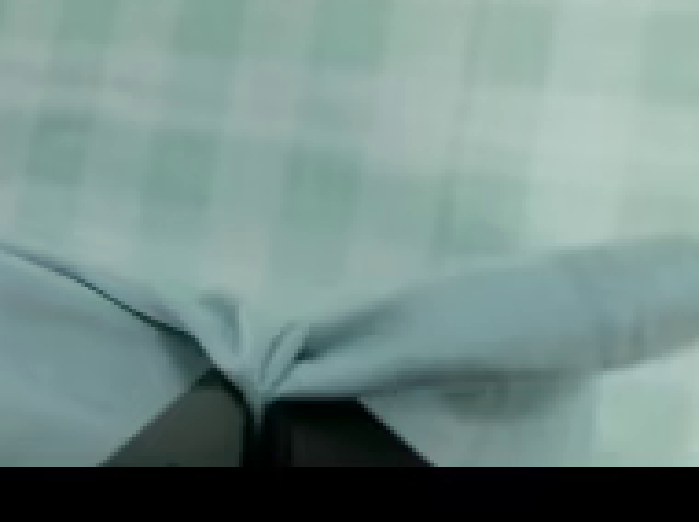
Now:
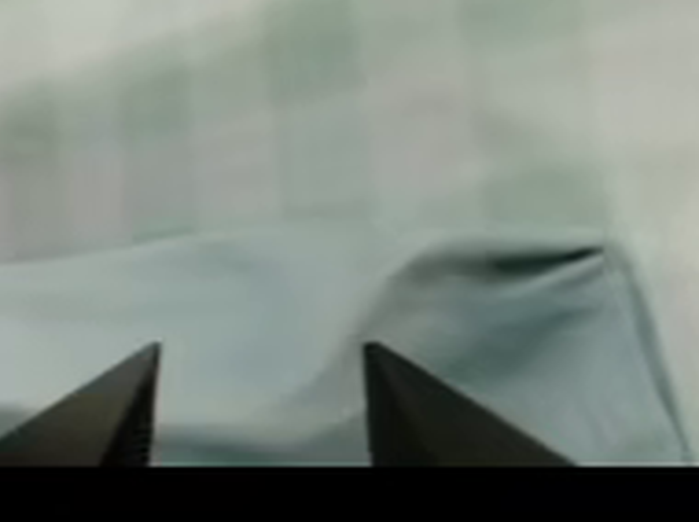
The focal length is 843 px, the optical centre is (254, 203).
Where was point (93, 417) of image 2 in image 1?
on the gripper
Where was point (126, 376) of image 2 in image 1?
on the gripper
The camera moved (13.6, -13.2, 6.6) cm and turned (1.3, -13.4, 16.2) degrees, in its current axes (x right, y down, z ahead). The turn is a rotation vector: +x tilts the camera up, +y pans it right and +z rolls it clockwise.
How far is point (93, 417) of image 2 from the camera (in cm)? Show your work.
In image 1: it moves with the camera, so can't triangulate
Depth by eye ≈ 14.9 cm
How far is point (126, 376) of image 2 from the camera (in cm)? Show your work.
In image 1: it moves with the camera, so can't triangulate
Depth by eye ≈ 17.2 cm
